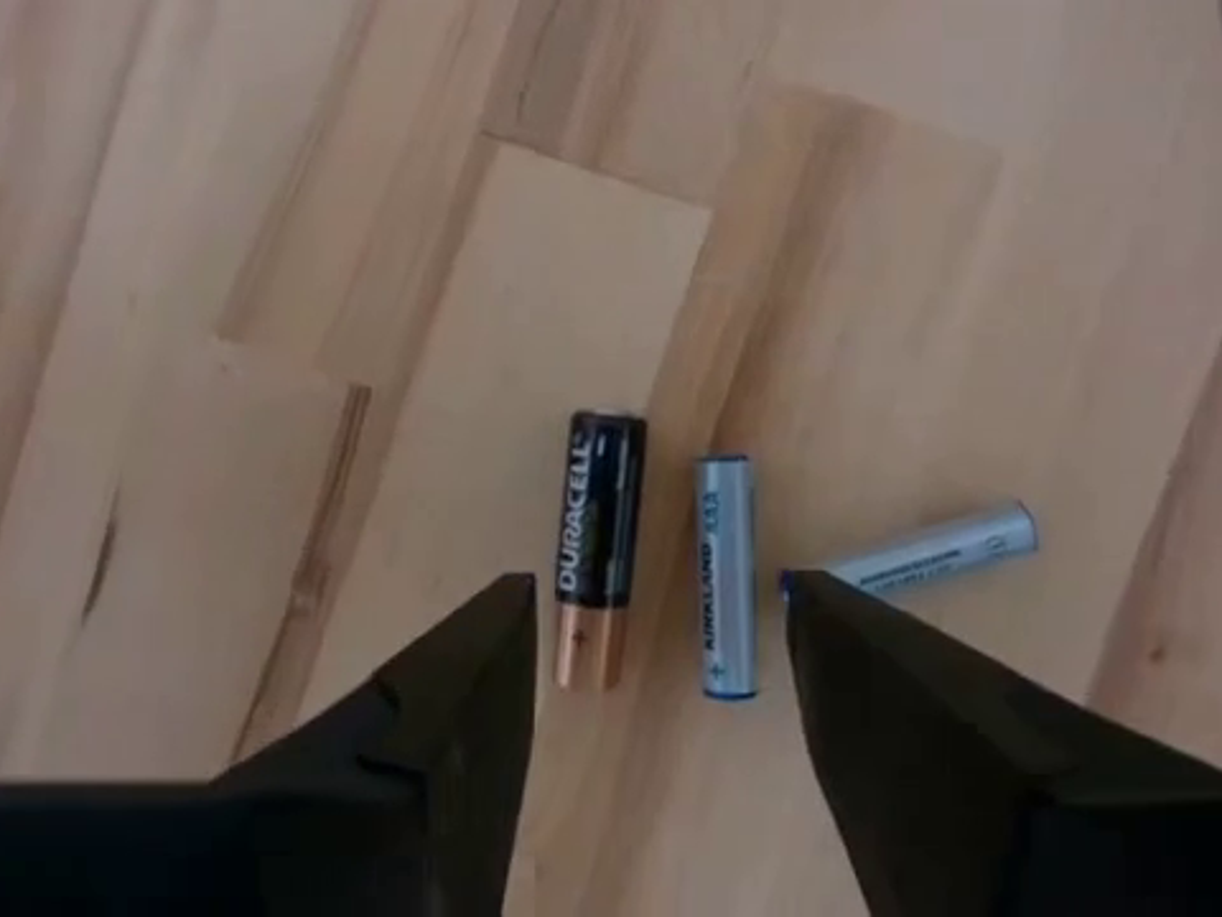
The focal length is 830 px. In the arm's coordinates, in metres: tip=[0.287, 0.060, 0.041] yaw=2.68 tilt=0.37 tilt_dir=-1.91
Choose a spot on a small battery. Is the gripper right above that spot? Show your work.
Small battery: at (724, 482)
Where the gripper would land: (648, 574)
Offset right in the picture ≈ 0.013 m
Offset up in the picture ≈ 0.017 m
Picture right, in the arm's axes = (cos(yaw), sin(yaw)) = (cos(2.68), sin(2.68)) = (-0.895, 0.445)
Picture up, in the arm's axes = (-sin(yaw), cos(yaw)) = (-0.445, -0.895)
Move = offset right × picture right + offset up × picture up = 0.013 × (-0.895, 0.445) + 0.017 × (-0.445, -0.895) = (-0.019, -0.009) m
New position = tip + move = (0.287, 0.060) + (-0.019, -0.009) = (0.268, 0.051) m
Length of the move = √((-0.019)² + (-0.009)²) = 0.021 m
Lined up (within 0.02 m)? 0.021 ≥ 0.02, so no
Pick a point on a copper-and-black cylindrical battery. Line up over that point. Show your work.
Copper-and-black cylindrical battery: at (607, 449)
Where the gripper would land: (648, 574)
Offset right in the picture ≈ -0.007 m
Offset up in the picture ≈ 0.023 m
Picture right, in the arm's axes = (cos(yaw), sin(yaw)) = (cos(2.68), sin(2.68)) = (-0.895, 0.445)
Picture up, in the arm's axes = (-sin(yaw), cos(yaw)) = (-0.445, -0.895)
Move = offset right × picture right + offset up × picture up = -0.007 × (-0.895, 0.445) + 0.023 × (-0.445, -0.895) = (-0.004, -0.024) m
New position = tip + move = (0.287, 0.060) + (-0.004, -0.024) = (0.283, 0.036) m
Length of the move = √((-0.004)² + (-0.024)²) = 0.024 m
Lined up already (within 0.02 m)? 0.024 ≥ 0.02, so no
